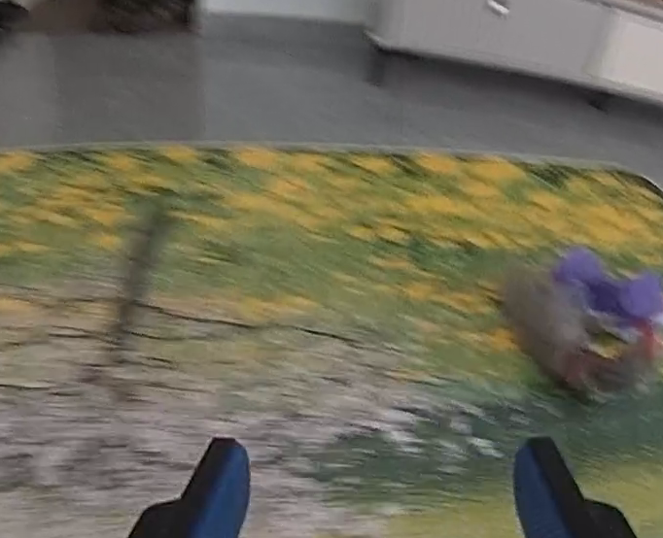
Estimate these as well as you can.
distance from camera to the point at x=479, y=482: 23.2cm
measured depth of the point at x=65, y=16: 207.2cm
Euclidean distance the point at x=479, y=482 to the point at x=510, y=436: 3.0cm
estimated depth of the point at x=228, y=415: 25.2cm
